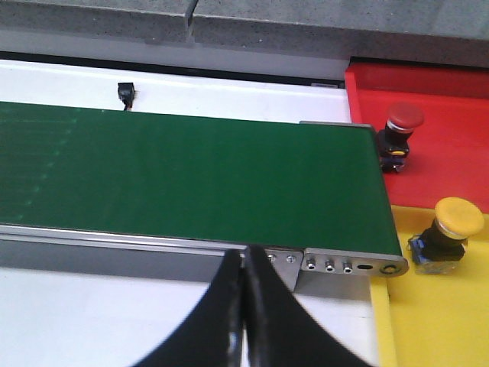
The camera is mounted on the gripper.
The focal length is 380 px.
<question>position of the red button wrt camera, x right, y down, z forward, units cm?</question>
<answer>16.9, -6.2, 39.3</answer>
